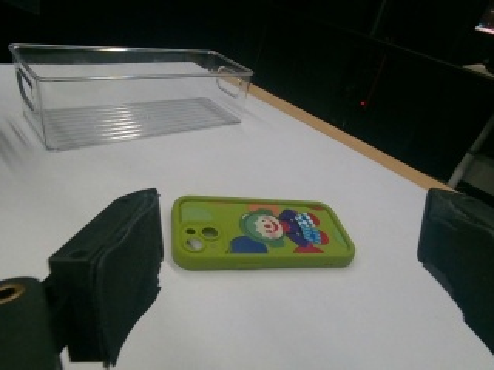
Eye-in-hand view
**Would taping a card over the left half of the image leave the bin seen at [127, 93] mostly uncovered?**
no

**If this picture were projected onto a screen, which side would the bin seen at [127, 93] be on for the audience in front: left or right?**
left

